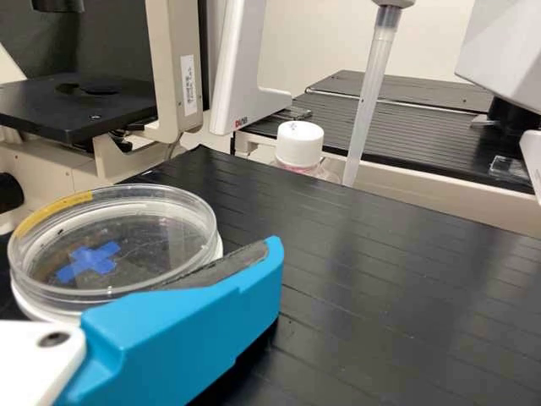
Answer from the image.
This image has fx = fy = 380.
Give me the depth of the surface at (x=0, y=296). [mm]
It's about 153 millimeters away.

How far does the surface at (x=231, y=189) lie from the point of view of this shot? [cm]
Looks like 22.7 centimeters.

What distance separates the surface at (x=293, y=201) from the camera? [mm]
Roughly 220 millimeters.

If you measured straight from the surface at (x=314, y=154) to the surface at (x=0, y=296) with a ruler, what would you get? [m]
Straight line: 0.187 meters.

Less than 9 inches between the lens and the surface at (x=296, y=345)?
Yes.

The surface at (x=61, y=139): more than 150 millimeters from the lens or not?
Yes.

